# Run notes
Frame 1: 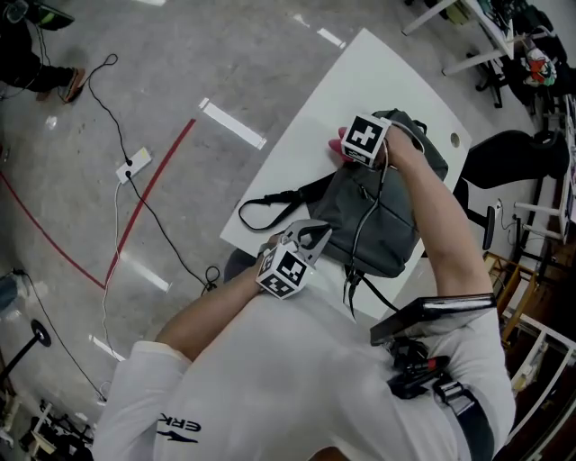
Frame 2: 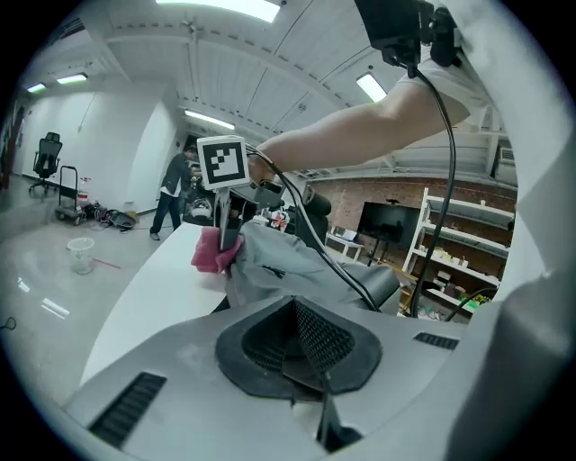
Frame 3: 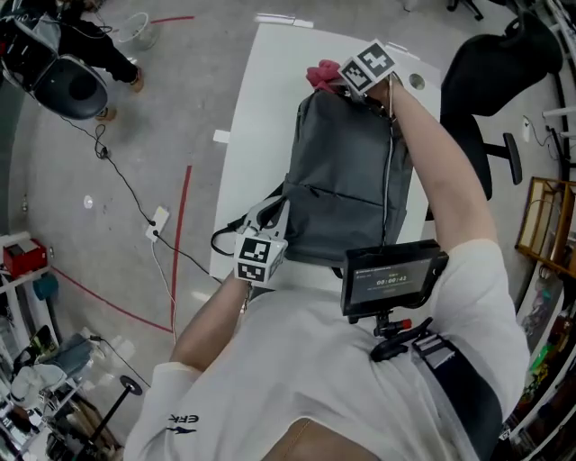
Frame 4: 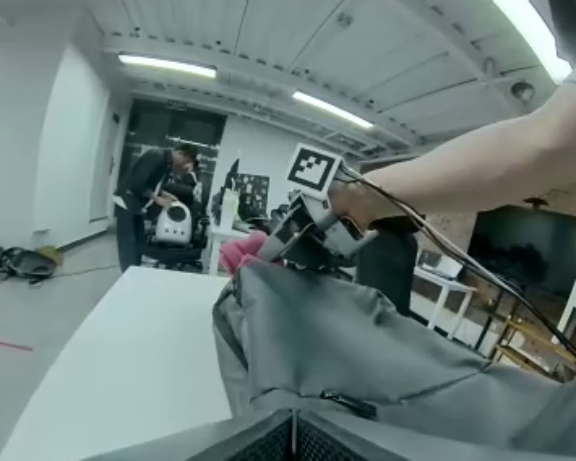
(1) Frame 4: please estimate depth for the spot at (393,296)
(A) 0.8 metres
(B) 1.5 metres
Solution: (A) 0.8 metres
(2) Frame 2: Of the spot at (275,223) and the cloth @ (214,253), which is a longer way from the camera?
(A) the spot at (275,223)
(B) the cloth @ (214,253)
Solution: (A) the spot at (275,223)
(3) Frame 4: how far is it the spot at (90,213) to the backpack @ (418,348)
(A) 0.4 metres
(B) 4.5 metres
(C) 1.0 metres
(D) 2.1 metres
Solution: (B) 4.5 metres
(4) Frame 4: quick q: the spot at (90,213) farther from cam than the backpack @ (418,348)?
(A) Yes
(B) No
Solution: (A) Yes
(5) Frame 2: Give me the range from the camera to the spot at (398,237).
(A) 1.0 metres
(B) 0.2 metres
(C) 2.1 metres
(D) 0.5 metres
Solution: (C) 2.1 metres
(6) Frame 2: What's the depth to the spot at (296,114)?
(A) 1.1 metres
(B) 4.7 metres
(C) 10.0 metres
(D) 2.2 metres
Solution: (D) 2.2 metres
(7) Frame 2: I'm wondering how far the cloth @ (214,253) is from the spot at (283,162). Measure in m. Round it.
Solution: 0.2 metres
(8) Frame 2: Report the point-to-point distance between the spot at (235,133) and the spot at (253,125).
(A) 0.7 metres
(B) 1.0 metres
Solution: (B) 1.0 metres
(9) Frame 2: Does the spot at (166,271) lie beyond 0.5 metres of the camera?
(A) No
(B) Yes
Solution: (A) No
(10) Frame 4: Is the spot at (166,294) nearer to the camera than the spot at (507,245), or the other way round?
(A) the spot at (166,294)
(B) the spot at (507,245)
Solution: (A) the spot at (166,294)
